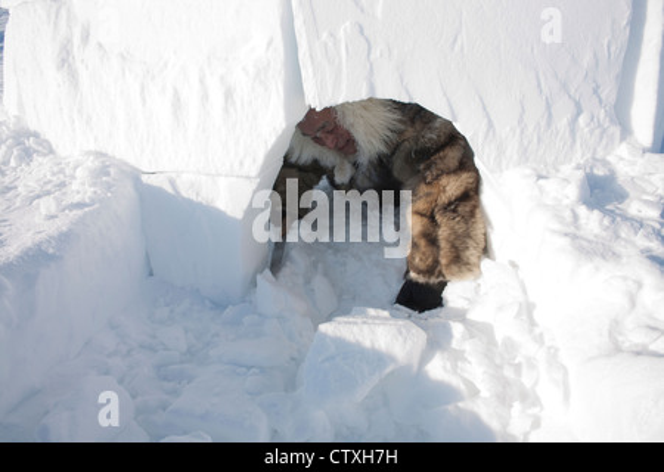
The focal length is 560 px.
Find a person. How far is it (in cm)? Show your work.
Location: (400, 167)
Edges: (325, 108), (480, 261)
Span in the image = √((480 − 325)² + (261 − 108)²) = 218 px
Physical span ≈ 85.2 cm
Distance = focal length × physical span ÷ span in the image = 560 × 85.2 ÷ 218 = 218.9 cm
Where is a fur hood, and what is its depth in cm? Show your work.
Location: (365, 132)
Edges: (294, 162), (400, 115)
Span in the image = √((400 − 294)² + (162 − 115)²) = 116 px
Physical span ≈ 46.4 cm
Distance = focal length × physical span ÷ span in the image = 560 × 46.4 ÷ 116 = 224.0 cm
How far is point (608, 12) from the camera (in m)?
1.774
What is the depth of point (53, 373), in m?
1.543
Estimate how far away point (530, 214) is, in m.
1.692
